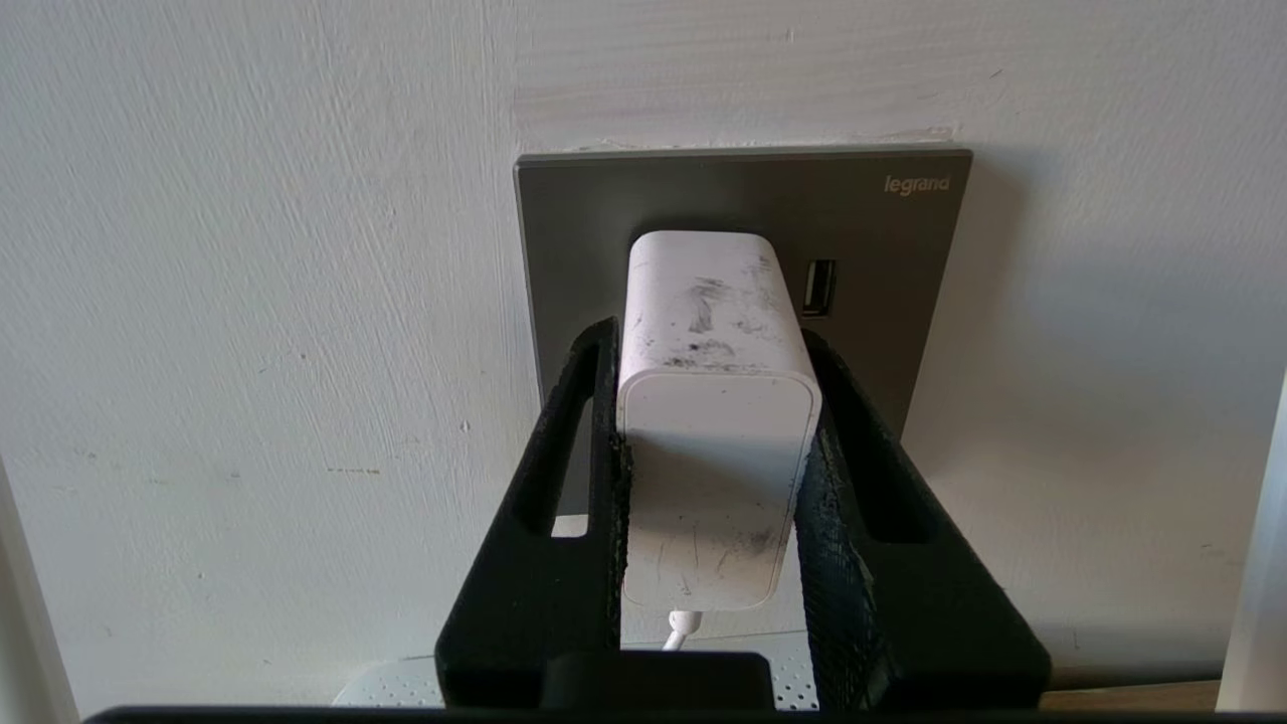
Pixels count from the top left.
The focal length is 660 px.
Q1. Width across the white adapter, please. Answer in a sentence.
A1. It measures about 3.0 cm.

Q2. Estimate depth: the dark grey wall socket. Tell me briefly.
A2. Estimated at 12.6 cm.

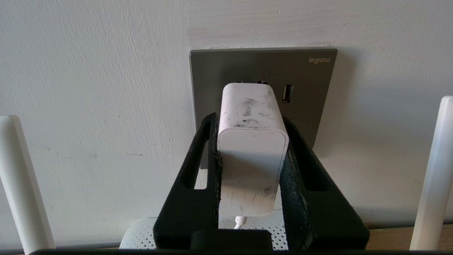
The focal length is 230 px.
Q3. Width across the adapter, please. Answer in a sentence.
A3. It measures about 2.9 cm.

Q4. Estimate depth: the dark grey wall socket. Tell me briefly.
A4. Estimated at 13.9 cm.

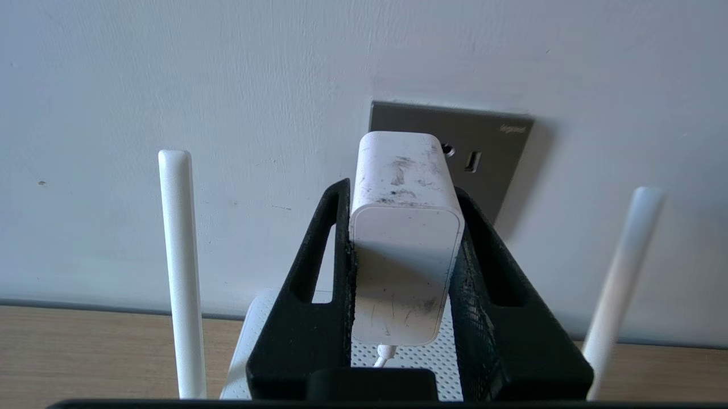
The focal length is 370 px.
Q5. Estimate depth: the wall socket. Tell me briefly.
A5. Estimated at 20.9 cm.

